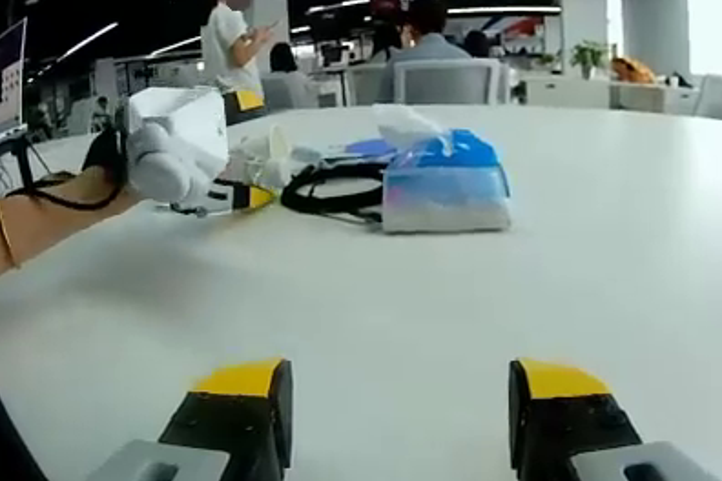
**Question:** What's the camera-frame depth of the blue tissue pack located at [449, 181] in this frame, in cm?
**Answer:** 29.5 cm

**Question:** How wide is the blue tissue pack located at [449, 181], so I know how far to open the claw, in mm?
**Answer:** 96 mm

